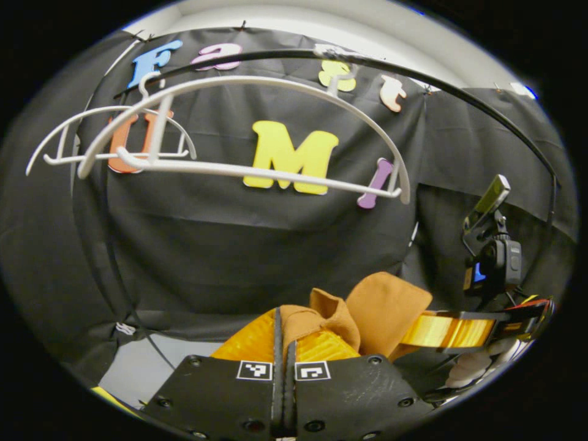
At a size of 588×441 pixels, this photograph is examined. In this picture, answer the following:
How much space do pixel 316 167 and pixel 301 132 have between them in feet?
0.54

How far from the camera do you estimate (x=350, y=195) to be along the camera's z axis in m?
0.78

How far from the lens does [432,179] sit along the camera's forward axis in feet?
2.65

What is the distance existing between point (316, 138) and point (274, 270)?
2.063 ft

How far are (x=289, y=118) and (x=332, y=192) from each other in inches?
14.33

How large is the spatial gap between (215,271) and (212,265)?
3.3 cm

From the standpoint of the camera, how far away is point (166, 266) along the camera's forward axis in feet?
2.14

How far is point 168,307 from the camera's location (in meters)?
0.71

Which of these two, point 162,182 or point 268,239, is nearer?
point 162,182

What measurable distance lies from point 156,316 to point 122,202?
677mm

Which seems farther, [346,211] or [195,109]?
[346,211]

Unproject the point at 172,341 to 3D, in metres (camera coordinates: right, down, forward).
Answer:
(-0.664, 0.760, 0.721)

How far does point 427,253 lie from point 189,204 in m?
1.14

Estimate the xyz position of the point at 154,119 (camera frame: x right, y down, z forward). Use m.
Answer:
(-0.495, -0.419, 0.474)

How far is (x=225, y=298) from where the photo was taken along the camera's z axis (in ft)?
2.59

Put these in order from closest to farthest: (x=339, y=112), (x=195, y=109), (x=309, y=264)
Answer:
(x=195, y=109) < (x=339, y=112) < (x=309, y=264)

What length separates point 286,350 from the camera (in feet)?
0.26

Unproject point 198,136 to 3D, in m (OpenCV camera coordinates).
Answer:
(-0.327, -0.335, 0.564)

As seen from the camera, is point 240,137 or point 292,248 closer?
point 240,137

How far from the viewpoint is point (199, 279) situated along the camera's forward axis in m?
0.72

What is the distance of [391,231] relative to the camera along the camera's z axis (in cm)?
89.8

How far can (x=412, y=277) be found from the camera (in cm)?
89.1

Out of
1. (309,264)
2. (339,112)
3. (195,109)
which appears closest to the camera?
(195,109)
